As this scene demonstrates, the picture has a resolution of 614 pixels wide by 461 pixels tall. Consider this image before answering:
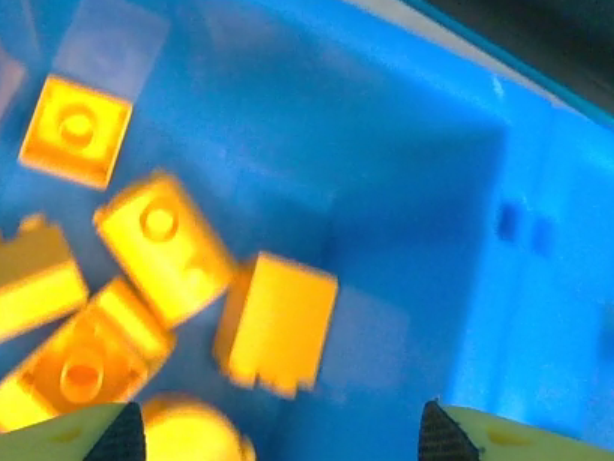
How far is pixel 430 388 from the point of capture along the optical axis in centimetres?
15.1

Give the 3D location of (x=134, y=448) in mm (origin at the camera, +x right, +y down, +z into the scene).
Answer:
(-26, 33, 87)

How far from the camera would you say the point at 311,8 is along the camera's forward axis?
139 millimetres

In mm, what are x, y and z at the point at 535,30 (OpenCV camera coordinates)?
(113, -99, 293)

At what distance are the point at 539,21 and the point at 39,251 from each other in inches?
9.85

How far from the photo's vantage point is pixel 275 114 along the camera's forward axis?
186 mm

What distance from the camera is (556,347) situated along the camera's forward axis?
283mm

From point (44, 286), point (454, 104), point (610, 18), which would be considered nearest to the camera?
point (454, 104)

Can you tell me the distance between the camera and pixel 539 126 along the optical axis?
0.157 m

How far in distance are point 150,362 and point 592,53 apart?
259mm

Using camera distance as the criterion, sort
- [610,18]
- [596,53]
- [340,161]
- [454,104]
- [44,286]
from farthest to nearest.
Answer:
[596,53], [610,18], [340,161], [44,286], [454,104]

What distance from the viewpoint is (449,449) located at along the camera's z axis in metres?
0.081

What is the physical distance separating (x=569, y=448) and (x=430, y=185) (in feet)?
0.371

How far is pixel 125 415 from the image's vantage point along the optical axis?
8.3 centimetres

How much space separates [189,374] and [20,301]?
2.77 inches

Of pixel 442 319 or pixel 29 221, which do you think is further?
pixel 29 221

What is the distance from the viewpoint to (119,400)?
193 mm

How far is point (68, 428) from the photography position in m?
0.078

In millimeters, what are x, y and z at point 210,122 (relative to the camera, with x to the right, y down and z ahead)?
(-34, -38, 205)

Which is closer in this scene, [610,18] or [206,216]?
[206,216]

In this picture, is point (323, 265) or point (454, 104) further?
point (323, 265)

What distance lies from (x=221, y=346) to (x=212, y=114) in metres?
0.083

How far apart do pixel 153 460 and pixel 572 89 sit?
275 mm
